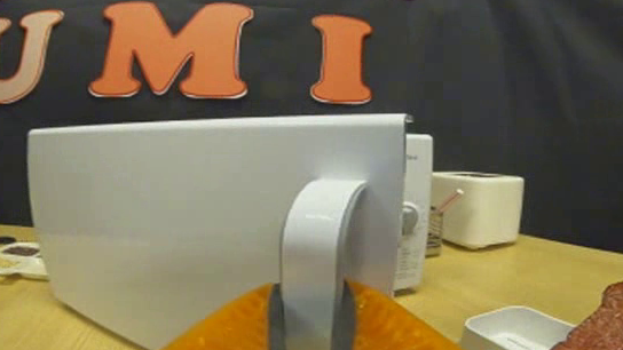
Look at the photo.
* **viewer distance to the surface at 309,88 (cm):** 89.2
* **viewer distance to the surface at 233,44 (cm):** 82.9
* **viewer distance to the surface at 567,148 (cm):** 79.3
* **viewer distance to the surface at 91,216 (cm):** 22.4
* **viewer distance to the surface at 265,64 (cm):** 85.5
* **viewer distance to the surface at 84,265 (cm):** 24.6
